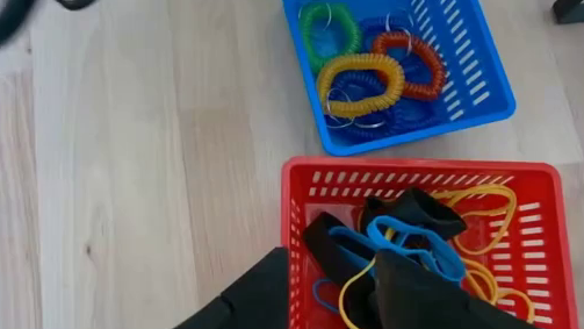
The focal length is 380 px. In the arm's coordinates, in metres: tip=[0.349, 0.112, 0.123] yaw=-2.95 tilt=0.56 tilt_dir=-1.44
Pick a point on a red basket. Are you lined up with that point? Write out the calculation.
Red basket: pixel (535, 284)
Where the gripper would land: (309, 271)
Offset right in the picture ≈ 0.127 m
Offset up in the picture ≈ -0.007 m
Picture right, in the arm's axes = (cos(yaw), sin(yaw)) = (cos(-2.95), sin(-2.95)) = (-0.982, -0.190)
Picture up, in the arm's axes = (-sin(yaw), cos(yaw)) = (0.190, -0.982)
Move = offset right * picture right + offset up * picture up = 0.127 * (-0.982, -0.190) + (-0.007) * (0.190, -0.982) = (-0.126, -0.017) m
New position = tip + move = (0.349, 0.112) + (-0.126, -0.017) = (0.223, 0.095) m
Length of the move = sqrt((-0.126)^2 + (-0.017)^2) = 0.127 m
Lined up (within 0.02 m)? 0.127 >= 0.02, so no
